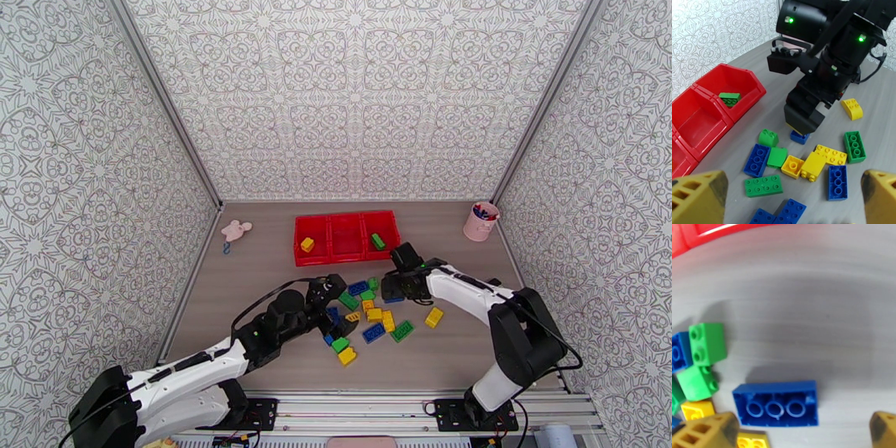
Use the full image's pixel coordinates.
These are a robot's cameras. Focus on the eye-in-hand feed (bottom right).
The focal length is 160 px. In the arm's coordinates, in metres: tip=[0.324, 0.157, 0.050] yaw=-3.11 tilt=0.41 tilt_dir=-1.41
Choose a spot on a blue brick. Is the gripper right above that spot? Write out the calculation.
Blue brick: at (776, 409)
Spot straight below the gripper: (811, 407)
Error right in the image: about -0.025 m
Error up in the image: about -0.002 m
Image right, in the arm's axes = (cos(yaw), sin(yaw)) = (cos(-3.11), sin(-3.11)) = (-1.000, -0.032)
Image up, in the arm's axes = (-sin(yaw), cos(yaw)) = (0.032, -1.000)
Move = error right * image right + error up * image up = -0.025 * (-1.000, -0.032) + (-0.002) * (0.032, -1.000) = (0.025, 0.003) m
New position = tip + move = (0.324, 0.157) + (0.025, 0.003) = (0.349, 0.160) m
Length of the move = sqrt(0.025^2 + 0.003^2) = 0.025 m
Lined up (within 0.02 m)? 0.025 >= 0.02, so no
